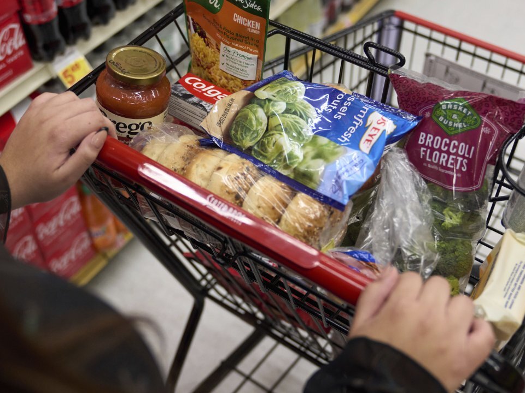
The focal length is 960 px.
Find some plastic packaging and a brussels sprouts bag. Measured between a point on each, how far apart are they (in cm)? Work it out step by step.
Plastic packaging: at (239, 186), depth ~ 113.6 cm
Brussels sprouts bag: at (308, 134), depth ~ 116.6 cm
Difference in the image plane ~ 10.5 cm
Depth difference = 116.6 - 113.6 = 3.0 cm
Straight-line distance = sqrt(difference in the image plane**2 + depth difference**2) = sqrt(10.5**2 + 3.0**2) = 10.9 cm
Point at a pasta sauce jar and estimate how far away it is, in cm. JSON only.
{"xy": [133, 89], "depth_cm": 119.2}
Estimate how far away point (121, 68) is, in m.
1.18
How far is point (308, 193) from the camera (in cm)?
113.3
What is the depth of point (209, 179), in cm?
114.8
